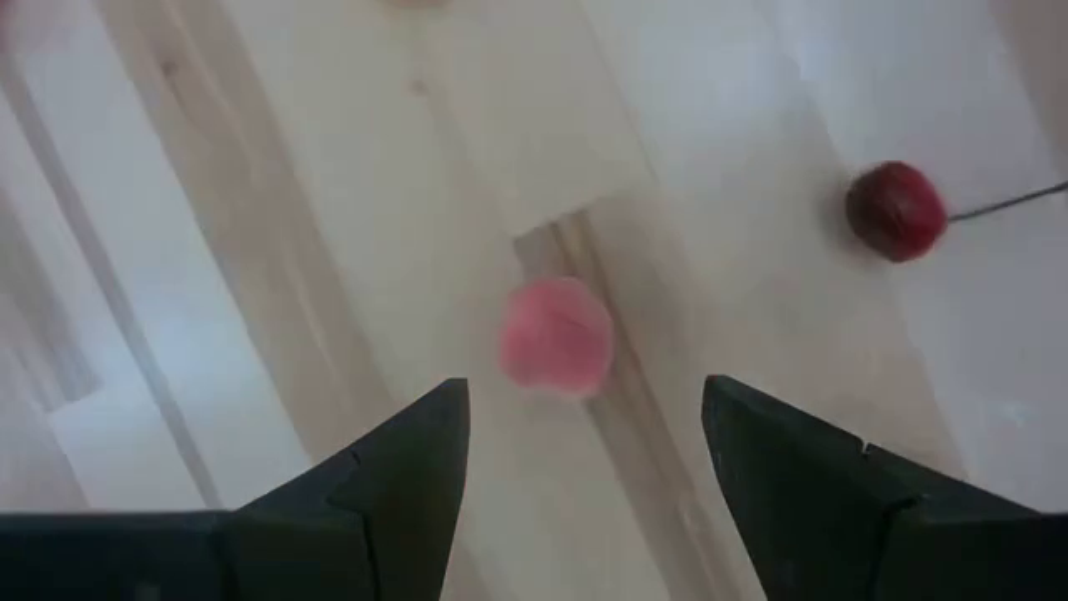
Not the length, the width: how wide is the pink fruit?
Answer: Maybe 30 mm.
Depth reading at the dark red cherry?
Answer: Roughly 122 mm from the viewpoint.
